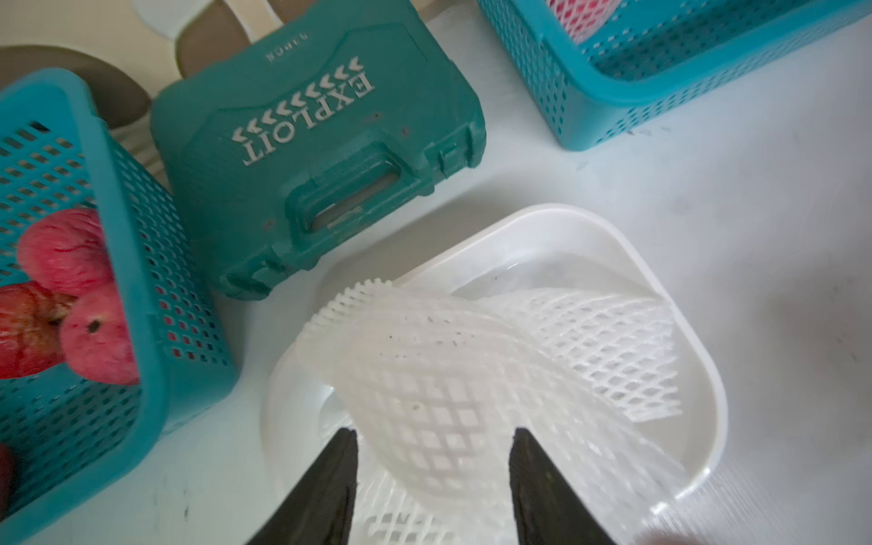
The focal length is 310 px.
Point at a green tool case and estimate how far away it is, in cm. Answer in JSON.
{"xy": [307, 135], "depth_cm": 23.8}
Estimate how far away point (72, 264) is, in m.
0.222
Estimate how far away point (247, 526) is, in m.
0.227
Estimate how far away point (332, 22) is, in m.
0.259
